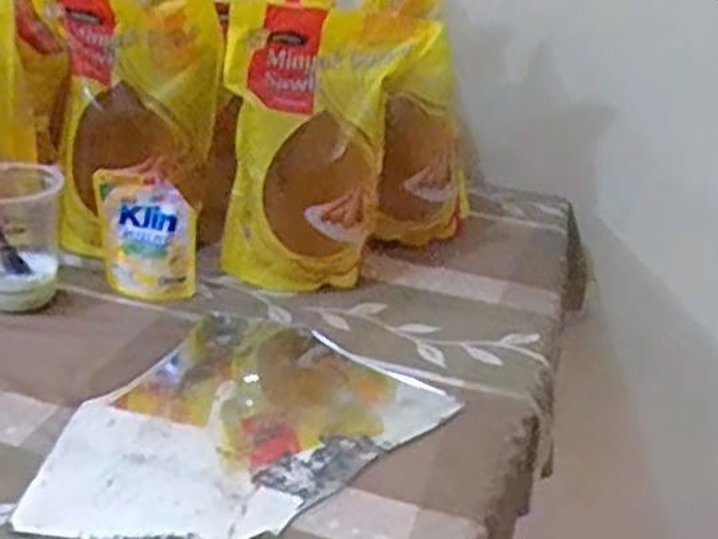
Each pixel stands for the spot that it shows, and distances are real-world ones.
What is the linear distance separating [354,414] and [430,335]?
14.9cm

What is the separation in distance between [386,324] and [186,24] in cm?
34.7

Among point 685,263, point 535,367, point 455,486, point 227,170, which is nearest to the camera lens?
point 455,486

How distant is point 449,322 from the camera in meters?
0.86

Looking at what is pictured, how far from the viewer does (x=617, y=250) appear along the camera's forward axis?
132.4 centimetres

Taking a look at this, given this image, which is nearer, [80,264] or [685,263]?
[80,264]

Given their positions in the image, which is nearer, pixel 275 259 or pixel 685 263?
pixel 275 259

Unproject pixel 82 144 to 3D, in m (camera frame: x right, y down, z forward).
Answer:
(-0.281, -0.127, 0.924)

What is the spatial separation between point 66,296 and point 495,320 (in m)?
0.40

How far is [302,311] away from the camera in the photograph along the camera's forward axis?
84.8 centimetres

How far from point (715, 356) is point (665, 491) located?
0.774 feet

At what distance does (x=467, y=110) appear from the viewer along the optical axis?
125.8 centimetres

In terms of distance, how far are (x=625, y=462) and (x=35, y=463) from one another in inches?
41.36

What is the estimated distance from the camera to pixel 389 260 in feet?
3.13

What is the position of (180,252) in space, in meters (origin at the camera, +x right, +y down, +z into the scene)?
(-0.164, -0.015, 0.841)

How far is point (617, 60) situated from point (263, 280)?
0.59 metres

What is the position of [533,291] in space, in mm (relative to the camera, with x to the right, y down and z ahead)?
(179, 23, 946)

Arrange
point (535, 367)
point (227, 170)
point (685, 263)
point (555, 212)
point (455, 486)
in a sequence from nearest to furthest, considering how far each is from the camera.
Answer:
point (455, 486)
point (535, 367)
point (227, 170)
point (555, 212)
point (685, 263)

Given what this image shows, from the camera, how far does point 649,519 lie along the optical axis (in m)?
1.47

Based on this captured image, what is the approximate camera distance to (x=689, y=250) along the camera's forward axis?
132.1 centimetres

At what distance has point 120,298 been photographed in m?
0.84

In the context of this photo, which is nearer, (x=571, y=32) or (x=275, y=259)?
(x=275, y=259)

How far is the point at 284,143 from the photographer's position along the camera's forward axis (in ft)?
2.76
